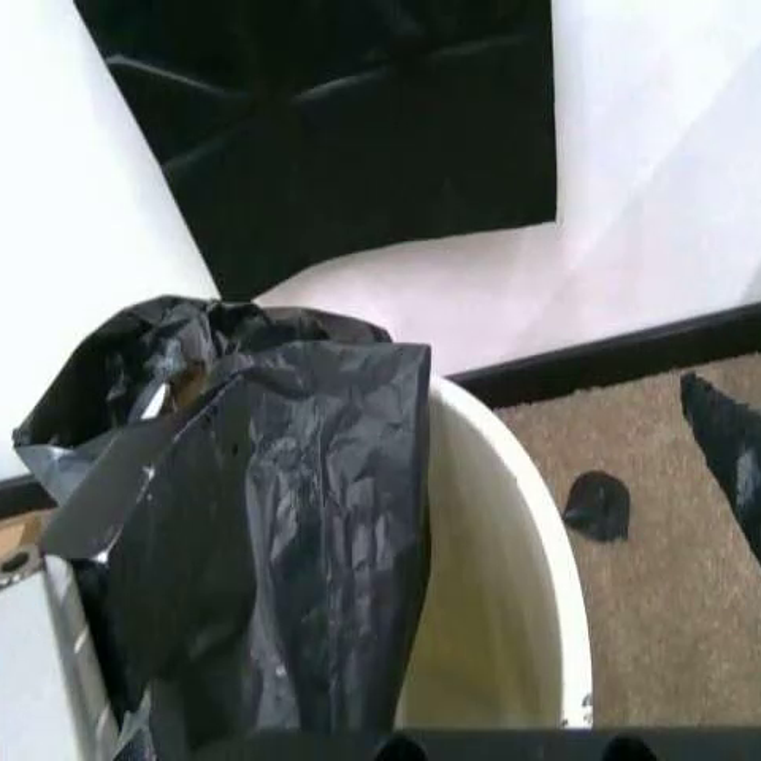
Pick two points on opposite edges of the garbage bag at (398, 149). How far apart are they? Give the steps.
Actual span ≈ 30.9 cm
Edges: (152, 149), (555, 149)
Span in pixels = 555 − 152 = 403 px
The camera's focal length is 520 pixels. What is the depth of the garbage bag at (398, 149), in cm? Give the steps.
Distance = focal length × actual span / span in pixels = 520 × 30.9 / 403 = 39.9 cm
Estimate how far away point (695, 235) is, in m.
0.476
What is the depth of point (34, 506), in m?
0.686
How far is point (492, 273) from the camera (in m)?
0.496
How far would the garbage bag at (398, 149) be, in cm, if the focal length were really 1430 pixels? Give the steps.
Distance = focal length × actual span / span in pixels = 1430 × 30.9 / 403 = 109.6 cm
